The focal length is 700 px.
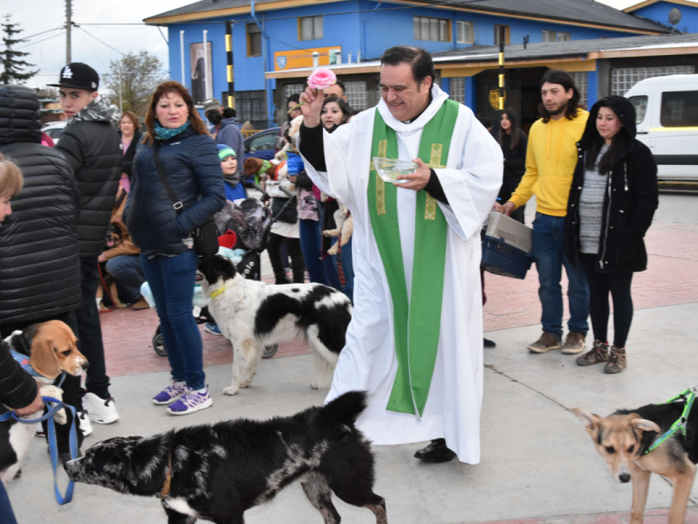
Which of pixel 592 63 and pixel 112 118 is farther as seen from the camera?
pixel 592 63

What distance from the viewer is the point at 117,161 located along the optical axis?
4.30 metres

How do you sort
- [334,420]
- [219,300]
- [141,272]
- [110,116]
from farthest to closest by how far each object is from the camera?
[141,272] → [219,300] → [110,116] → [334,420]

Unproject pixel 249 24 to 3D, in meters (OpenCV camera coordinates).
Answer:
(-5.19, -12.41, 36.60)

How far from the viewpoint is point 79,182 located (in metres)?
4.14

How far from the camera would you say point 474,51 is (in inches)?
1169

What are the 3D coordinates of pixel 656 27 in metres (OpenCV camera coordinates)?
(21.04, -16.03, 47.59)

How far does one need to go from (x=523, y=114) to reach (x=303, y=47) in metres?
11.6

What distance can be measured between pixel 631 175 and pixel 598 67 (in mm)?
20675

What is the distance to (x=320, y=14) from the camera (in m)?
34.0

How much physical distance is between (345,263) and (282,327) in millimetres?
889

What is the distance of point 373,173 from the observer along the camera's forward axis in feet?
12.4

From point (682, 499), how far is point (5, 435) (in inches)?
116

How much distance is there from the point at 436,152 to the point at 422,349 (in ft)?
3.43

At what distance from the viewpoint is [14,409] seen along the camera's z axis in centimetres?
267

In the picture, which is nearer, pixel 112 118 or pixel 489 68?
pixel 112 118

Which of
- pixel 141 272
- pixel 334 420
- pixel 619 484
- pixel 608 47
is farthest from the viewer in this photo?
pixel 608 47

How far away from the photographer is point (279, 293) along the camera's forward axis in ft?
16.8

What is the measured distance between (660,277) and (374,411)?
17.8 ft

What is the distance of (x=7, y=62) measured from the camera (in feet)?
188

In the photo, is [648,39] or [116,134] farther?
[648,39]

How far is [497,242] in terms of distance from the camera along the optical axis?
545 centimetres

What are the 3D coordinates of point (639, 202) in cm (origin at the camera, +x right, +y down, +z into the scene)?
(201, -41, 482)
